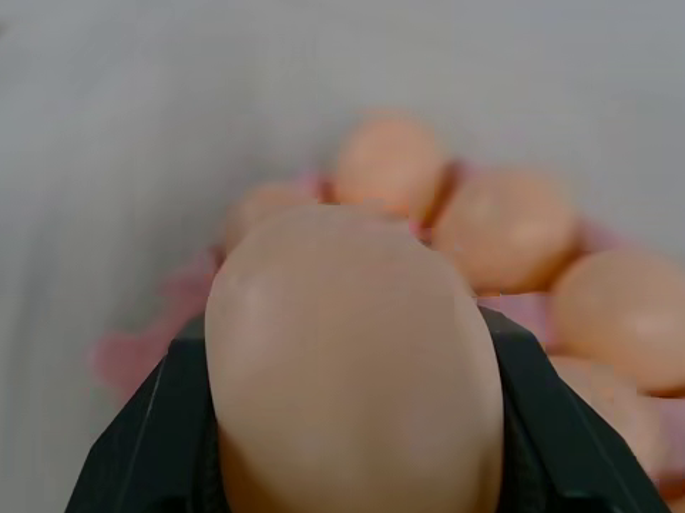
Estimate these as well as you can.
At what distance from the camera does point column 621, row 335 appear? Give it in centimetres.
The camera is 15.2 cm from point column 621, row 335.

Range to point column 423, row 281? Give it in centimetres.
7.2 cm from the camera.

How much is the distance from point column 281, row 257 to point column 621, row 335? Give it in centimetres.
I'd say 11.6 cm.

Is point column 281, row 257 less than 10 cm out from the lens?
yes

